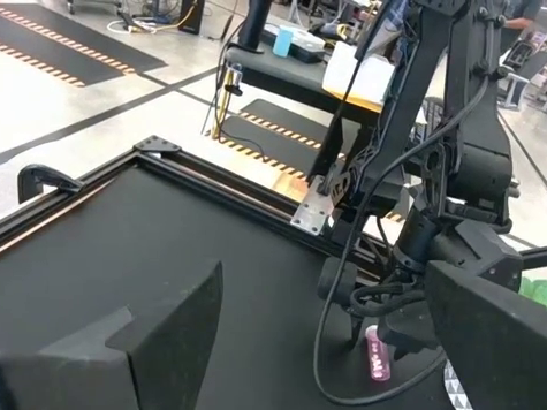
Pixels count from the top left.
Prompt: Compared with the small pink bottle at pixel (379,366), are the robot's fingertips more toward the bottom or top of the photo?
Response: top

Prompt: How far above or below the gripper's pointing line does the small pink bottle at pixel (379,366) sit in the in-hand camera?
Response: 0.279 m down

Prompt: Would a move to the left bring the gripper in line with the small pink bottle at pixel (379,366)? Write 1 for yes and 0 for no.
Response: 0

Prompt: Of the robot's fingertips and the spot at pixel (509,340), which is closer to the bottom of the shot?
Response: the spot at pixel (509,340)

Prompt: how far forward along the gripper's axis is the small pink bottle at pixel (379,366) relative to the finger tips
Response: approx. 0.266 m

